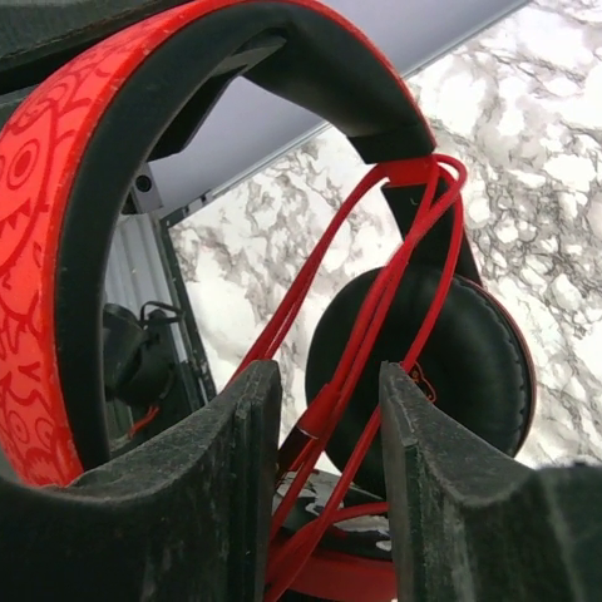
(1) Sweeping your eyes across from the left edge, would the headphones at column 113, row 113 be seen before or after the midpoint?
Solution: before
(2) Suppose the picture is reflected across a vertical line. Would the headphones at column 113, row 113 then sit to the left or right of the black ear cup at column 472, row 375?
Solution: right
(3) Which would a lidar pulse from the camera bounce back from sooner: the headphones at column 113, row 113 or the black ear cup at column 472, row 375?
Solution: the headphones
(4) To tow the black ear cup at column 472, row 375 toward the nearer side edge of the picture, do you pull it right?
Solution: yes
(5) Rotating the picture 90 degrees counterclockwise, which would sit farther right, the headphones at column 113, row 113 or the black ear cup at column 472, row 375?
Solution: the black ear cup
